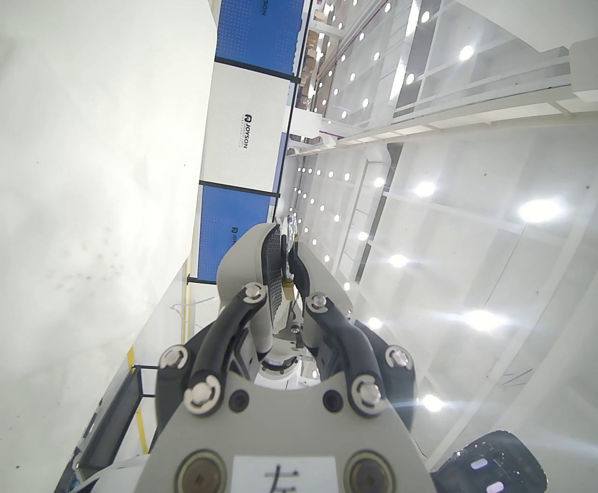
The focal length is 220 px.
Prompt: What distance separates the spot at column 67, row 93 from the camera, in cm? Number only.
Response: 14

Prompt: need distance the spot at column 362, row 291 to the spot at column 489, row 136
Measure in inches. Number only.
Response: 152

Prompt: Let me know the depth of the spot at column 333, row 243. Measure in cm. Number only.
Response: 677

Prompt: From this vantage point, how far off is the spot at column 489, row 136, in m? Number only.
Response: 3.34

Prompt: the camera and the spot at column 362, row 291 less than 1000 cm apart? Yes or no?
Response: Yes

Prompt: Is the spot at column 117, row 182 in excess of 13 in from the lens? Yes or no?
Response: No

